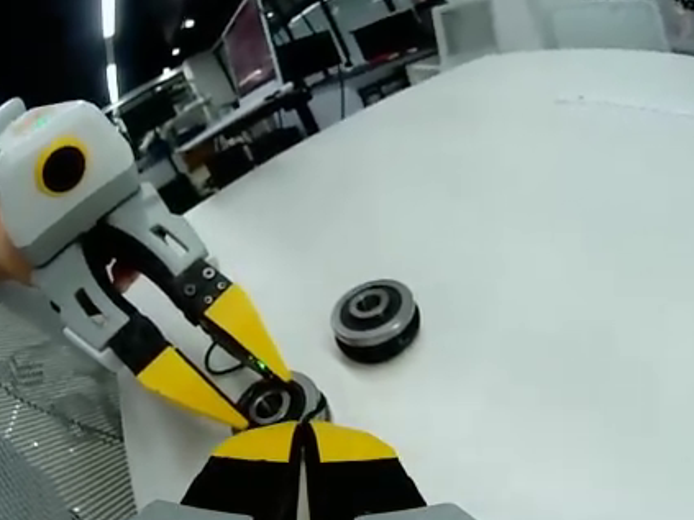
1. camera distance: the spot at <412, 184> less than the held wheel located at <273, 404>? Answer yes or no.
no
